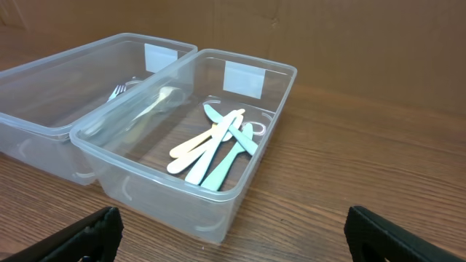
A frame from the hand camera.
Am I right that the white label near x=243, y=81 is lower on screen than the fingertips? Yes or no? No.
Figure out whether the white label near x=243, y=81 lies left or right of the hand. Easy: right.
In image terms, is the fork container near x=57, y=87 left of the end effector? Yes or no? yes
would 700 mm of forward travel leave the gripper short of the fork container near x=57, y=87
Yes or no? no
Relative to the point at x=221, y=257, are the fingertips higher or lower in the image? The fingertips are higher in the image.
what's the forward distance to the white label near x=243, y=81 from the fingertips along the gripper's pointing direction Something like 39.4 cm.
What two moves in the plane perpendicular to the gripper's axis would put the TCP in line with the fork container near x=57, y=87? Move the gripper 29.8 cm left and 2.8 cm down.
